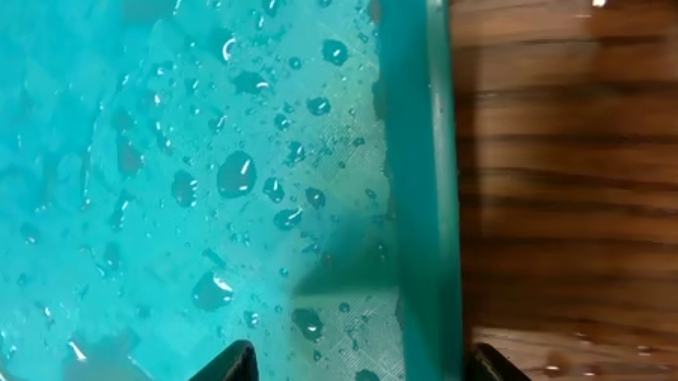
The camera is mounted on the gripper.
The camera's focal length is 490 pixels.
(1) Between point 562,285 and point 276,265, how far is it, in centimetres?
Solution: About 6.3 cm
(2) depth of point 577,149
Use centimetres.
Solution: About 9.4 cm
(3) For this image, determine the depth of point 113,77. Use centimetres.
Solution: About 11.6 cm
